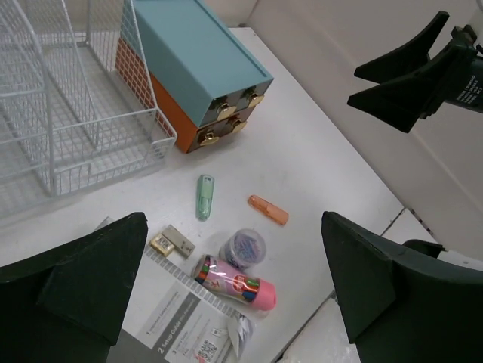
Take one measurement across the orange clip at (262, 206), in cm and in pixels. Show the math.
True size ~ 8.6 cm
Opposite edges: (248, 198), (287, 220)
Size in the image = sqrt((287 - 248)**2 + (220 - 198)**2) = 45 px
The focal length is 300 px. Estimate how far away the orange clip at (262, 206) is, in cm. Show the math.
Depth = focal length * true size / size in the image = 300 * 8.6 / 45 = 57.3 cm
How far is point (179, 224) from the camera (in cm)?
47.6
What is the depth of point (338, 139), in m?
0.810
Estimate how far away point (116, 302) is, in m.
0.117
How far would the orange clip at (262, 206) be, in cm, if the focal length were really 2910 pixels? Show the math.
Depth = focal length * true size / size in the image = 2910 * 8.6 / 45 = 556.1 cm
